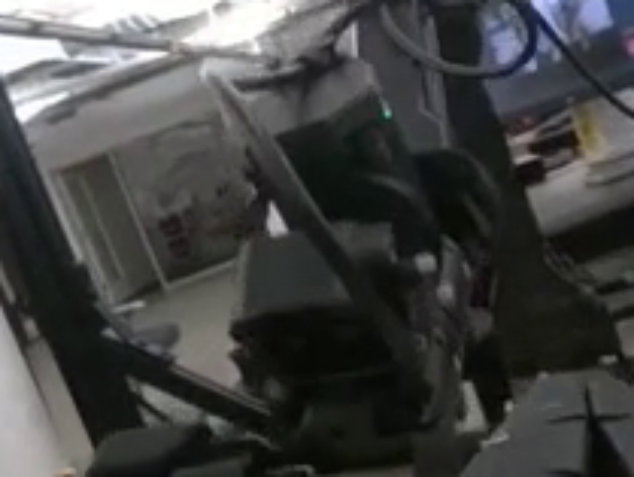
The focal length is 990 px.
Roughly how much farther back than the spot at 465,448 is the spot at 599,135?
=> 113.8 cm
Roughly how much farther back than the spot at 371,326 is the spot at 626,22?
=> 74.6 cm
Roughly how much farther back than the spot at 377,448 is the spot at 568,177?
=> 101.0 cm
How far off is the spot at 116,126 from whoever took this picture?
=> 512.4 cm
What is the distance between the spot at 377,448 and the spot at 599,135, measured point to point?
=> 120.3 cm
